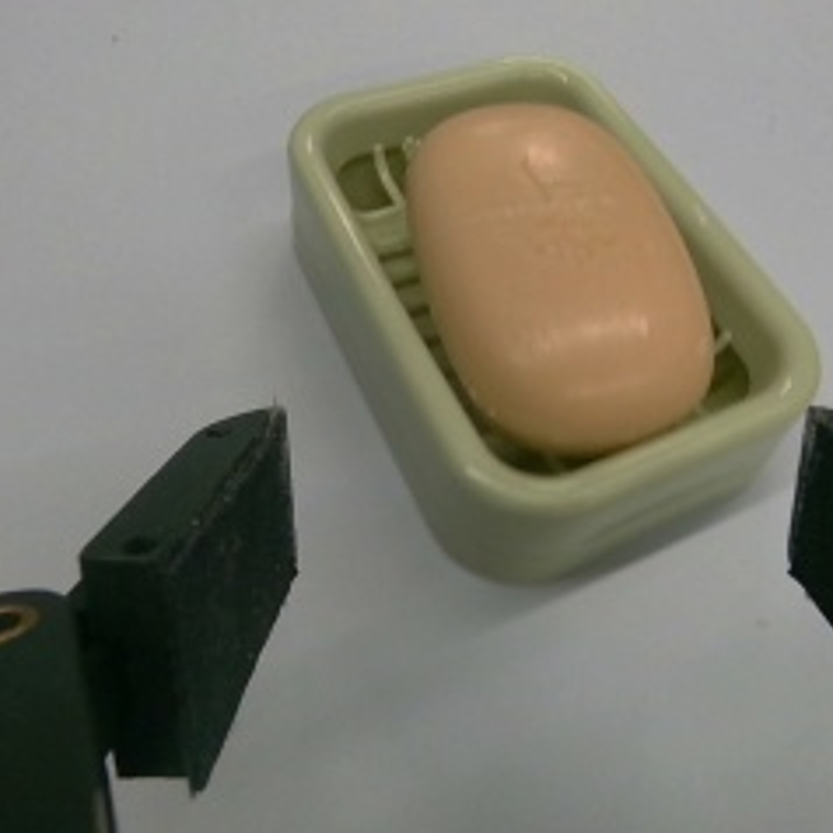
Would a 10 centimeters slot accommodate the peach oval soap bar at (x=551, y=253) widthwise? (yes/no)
Yes

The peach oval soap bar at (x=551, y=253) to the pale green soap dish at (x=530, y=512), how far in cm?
5.4 centimeters

